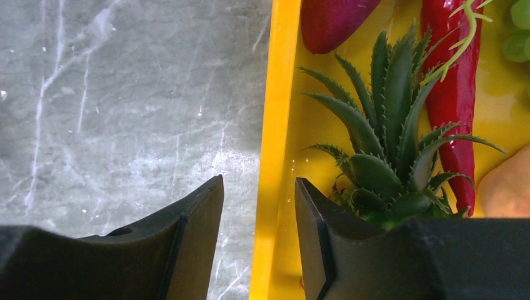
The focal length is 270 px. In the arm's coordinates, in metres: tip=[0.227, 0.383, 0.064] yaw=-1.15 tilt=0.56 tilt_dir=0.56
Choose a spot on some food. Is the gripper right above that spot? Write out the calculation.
Food: at (332, 18)
Spot straight below the gripper: (259, 182)
Offset right in the picture: about 0.036 m
Offset up in the picture: about 0.083 m
Picture right, in the arm's axes = (cos(yaw), sin(yaw)) = (cos(-1.15), sin(-1.15)) = (0.408, -0.913)
Picture up, in the arm's axes = (-sin(yaw), cos(yaw)) = (0.913, 0.408)
Move = offset right * picture right + offset up * picture up = 0.036 * (0.408, -0.913) + 0.083 * (0.913, 0.408) = (0.090, 0.001) m
Target = tip + move = (0.227, 0.383) + (0.090, 0.001) = (0.317, 0.384) m
Length of the move = sqrt(0.090^2 + 0.001^2) = 0.090 m
Lined up (within 0.02 m)? 0.090 >= 0.02, so no
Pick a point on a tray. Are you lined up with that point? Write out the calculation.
Tray: at (300, 125)
Spot straight below the gripper: (259, 182)
Offset right in the picture: about 0.023 m
Offset up in the picture: about 0.020 m
Picture right, in the arm's axes = (cos(yaw), sin(yaw)) = (cos(-1.15), sin(-1.15)) = (0.408, -0.913)
Picture up, in the arm's axes = (-sin(yaw), cos(yaw)) = (0.913, 0.408)
Move = offset right * picture right + offset up * picture up = 0.023 * (0.408, -0.913) + 0.020 * (0.913, 0.408) = (0.028, -0.013) m
Target = tip + move = (0.227, 0.383) + (0.028, -0.013) = (0.255, 0.370) m
Length of the move = sqrt(0.028^2 + (-0.013)^2) = 0.031 m
Lined up (within 0.02 m)? 0.031 >= 0.02, so no
